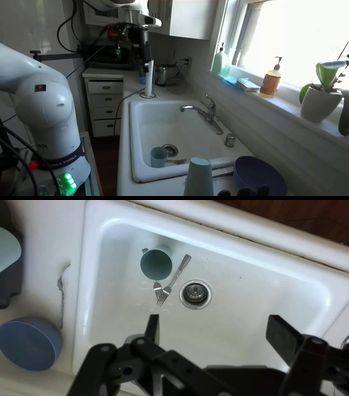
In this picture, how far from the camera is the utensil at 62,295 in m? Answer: 0.546m
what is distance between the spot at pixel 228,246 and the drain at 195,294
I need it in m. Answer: 0.162m
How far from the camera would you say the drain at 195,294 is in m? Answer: 0.551m
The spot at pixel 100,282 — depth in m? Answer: 0.520m
